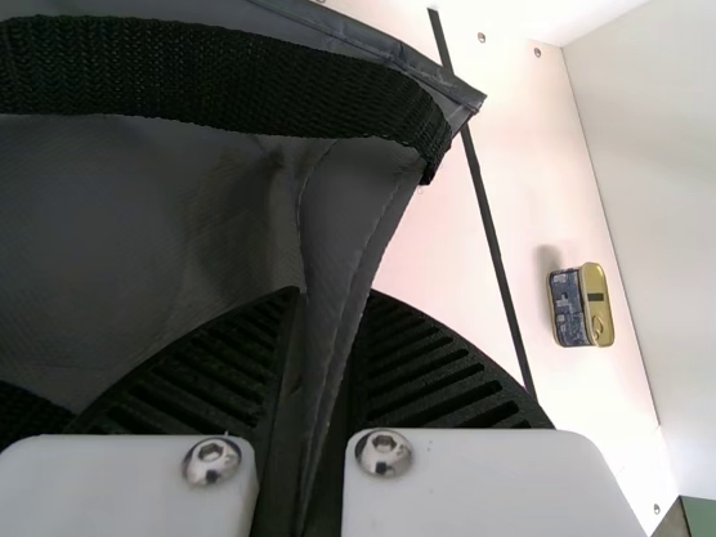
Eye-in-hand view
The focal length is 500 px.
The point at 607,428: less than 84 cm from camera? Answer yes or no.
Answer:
yes
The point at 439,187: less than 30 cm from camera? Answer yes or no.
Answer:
no
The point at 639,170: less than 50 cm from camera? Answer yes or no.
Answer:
no
